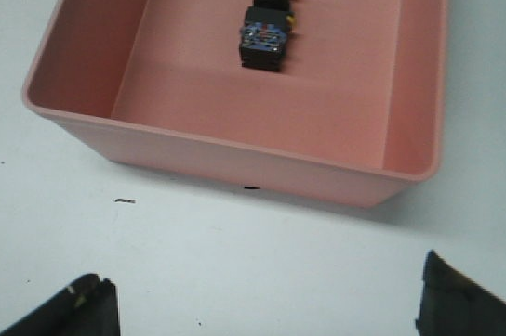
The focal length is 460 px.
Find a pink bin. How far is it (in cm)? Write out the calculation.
Location: (242, 157)
Edges: (24, 86), (443, 86)
Size in pixels = 443 - 24 = 419 px
Physical size ≈ 24.0 cm
Distance from the camera = focal length * physical size / size in pixels = 460 * 24.0 / 419 = 26.3 cm
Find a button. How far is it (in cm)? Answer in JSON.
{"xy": [268, 24], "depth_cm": 36.1}
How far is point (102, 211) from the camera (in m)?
0.350
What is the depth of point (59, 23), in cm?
28.4
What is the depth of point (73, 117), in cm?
26.0
